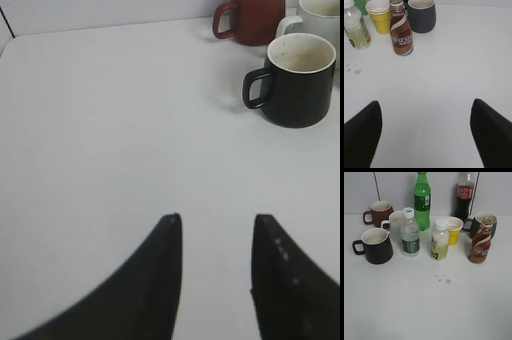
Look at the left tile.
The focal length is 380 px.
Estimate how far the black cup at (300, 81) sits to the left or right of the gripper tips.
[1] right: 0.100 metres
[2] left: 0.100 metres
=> 1
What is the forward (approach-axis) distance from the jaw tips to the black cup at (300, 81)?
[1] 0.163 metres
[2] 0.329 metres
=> 2
